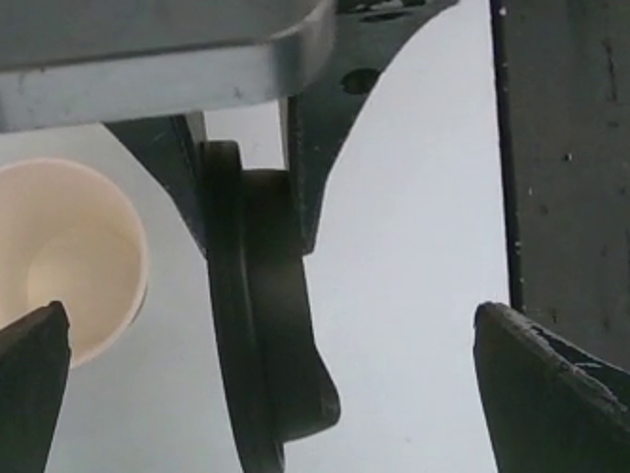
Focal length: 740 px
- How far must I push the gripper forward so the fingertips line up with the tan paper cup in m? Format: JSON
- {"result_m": 0.160}
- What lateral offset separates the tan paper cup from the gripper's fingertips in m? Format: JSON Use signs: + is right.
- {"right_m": -0.115}
